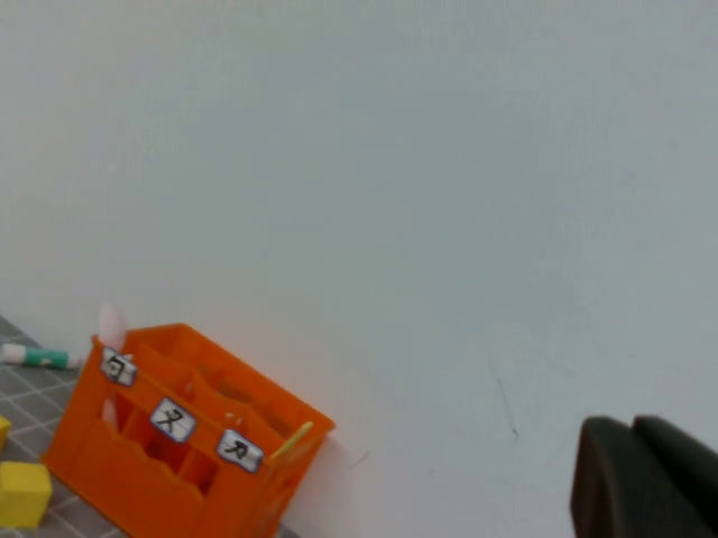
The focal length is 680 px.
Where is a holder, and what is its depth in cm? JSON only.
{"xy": [168, 447], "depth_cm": 57.4}
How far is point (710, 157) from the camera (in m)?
0.550
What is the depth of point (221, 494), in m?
0.547
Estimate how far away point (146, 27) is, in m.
0.692
